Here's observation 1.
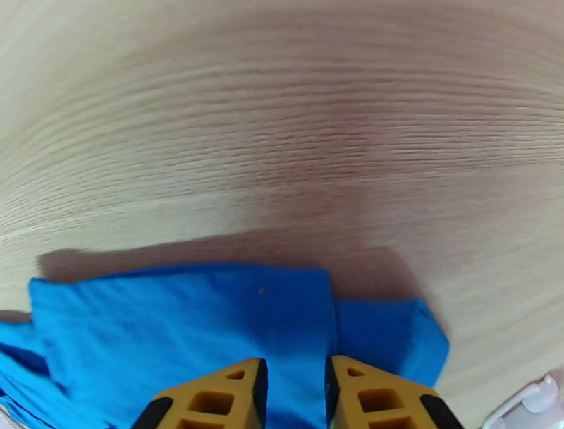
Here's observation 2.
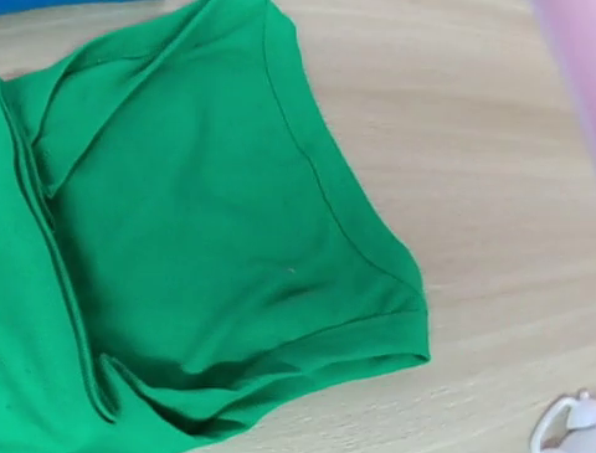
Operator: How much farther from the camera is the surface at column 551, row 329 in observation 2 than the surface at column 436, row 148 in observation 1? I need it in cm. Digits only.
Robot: 23.3
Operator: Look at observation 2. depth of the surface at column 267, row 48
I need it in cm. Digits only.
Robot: 32.0
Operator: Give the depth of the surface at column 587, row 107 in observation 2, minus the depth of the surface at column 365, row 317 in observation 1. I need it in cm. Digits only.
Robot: 37.4
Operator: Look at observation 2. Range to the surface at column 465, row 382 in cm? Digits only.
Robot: 29.3
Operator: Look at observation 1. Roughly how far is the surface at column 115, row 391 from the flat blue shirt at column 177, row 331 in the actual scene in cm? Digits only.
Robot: 7.1
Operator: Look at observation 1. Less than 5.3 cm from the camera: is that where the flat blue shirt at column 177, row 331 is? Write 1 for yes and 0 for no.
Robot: 0
